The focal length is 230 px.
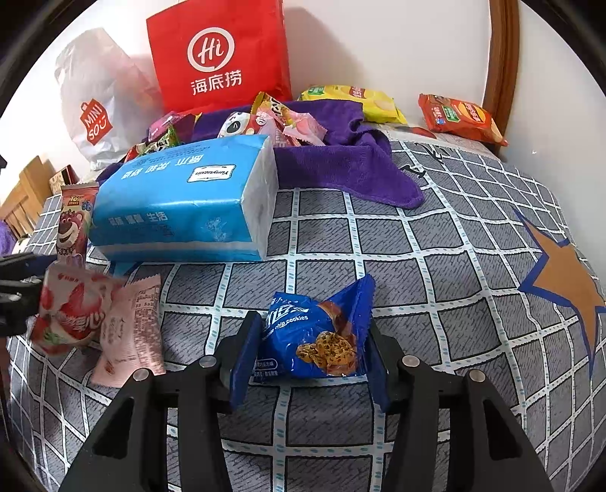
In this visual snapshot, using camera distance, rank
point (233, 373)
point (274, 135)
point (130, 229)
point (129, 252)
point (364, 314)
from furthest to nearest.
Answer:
point (274, 135)
point (129, 252)
point (130, 229)
point (364, 314)
point (233, 373)

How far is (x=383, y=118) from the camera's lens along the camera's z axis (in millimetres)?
319

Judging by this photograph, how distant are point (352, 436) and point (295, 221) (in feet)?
0.474

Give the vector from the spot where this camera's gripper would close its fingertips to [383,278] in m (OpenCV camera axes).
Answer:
(0.045, -0.024, 0.009)

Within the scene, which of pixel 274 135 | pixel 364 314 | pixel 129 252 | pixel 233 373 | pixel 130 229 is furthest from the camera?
pixel 274 135

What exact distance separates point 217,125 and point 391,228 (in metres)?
0.330

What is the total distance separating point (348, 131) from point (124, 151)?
441 mm

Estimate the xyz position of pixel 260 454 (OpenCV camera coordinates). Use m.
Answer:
(-0.021, 0.086, 0.073)

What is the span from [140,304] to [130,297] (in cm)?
1.2

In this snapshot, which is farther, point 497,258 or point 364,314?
point 497,258

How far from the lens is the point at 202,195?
4.34 inches

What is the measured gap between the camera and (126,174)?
0.135 metres

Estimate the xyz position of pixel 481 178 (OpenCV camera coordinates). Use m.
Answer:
(0.213, -0.097, 0.217)

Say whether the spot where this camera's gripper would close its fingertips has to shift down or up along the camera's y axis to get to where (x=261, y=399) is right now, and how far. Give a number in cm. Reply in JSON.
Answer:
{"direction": "down", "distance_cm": 3.0}

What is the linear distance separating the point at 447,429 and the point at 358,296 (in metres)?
0.085

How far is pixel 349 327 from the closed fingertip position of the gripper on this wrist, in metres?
0.039

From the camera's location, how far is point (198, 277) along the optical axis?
14.3cm

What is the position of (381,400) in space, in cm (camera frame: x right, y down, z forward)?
(2.5, 4.9, 6.6)

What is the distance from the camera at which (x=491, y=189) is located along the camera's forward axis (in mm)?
202

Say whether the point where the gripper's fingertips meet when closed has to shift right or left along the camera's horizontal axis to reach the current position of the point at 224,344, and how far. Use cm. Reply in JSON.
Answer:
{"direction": "left", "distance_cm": 3.4}

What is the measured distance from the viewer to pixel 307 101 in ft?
1.012

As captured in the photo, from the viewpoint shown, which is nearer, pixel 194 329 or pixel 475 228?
pixel 194 329

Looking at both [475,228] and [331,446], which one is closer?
[331,446]

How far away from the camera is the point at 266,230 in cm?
15.3

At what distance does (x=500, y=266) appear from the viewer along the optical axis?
0.431 feet

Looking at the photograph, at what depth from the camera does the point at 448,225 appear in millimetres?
158

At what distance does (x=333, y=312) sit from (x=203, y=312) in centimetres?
7.7
